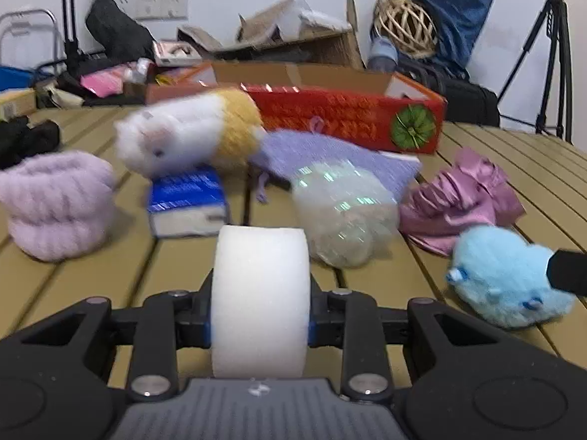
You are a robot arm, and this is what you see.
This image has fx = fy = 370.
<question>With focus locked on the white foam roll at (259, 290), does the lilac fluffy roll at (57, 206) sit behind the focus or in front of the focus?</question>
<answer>behind the focus</answer>
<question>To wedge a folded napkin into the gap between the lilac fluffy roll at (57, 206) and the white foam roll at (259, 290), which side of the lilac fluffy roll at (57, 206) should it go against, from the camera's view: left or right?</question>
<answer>right</answer>
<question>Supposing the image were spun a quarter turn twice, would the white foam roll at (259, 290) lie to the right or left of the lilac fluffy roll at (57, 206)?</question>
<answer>left</answer>
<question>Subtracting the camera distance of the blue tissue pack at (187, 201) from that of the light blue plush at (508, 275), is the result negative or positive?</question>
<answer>negative</answer>
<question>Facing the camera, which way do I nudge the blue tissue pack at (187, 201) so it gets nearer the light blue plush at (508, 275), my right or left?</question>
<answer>left</answer>
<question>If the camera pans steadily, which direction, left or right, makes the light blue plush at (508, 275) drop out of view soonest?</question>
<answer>left</answer>
